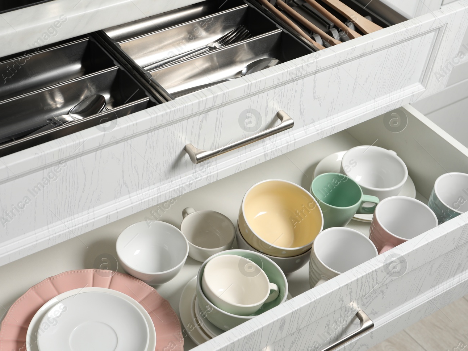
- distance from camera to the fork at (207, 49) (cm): 122.1
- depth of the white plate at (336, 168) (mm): 1328
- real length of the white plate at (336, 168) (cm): 16.1
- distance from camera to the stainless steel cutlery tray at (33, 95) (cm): 108.2
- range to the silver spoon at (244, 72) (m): 1.191
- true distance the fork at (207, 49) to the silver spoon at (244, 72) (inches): 2.8
